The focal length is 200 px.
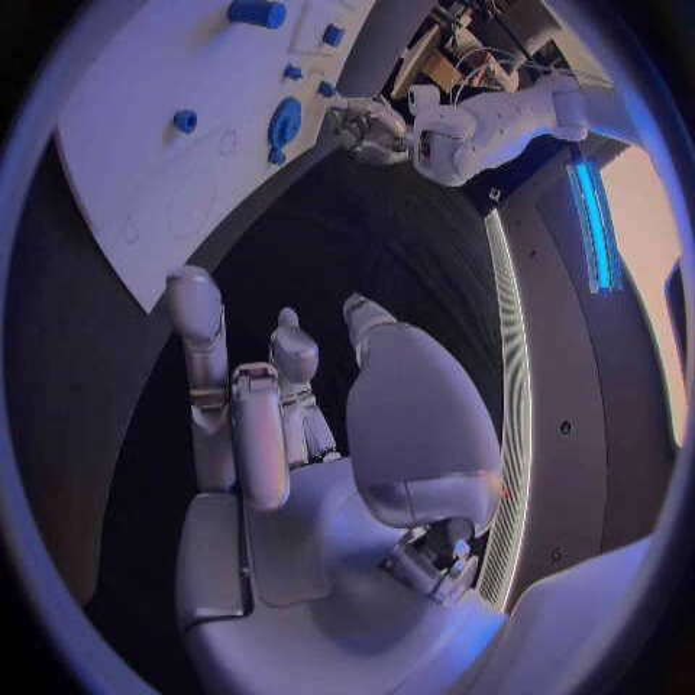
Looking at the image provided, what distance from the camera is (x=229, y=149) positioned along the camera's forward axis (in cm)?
14.6

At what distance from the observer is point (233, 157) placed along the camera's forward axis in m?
0.160

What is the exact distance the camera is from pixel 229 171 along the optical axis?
0.554ft

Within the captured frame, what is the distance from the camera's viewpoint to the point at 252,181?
0.741ft

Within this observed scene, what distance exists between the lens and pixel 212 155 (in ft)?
0.426

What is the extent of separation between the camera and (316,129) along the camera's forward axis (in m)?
0.287
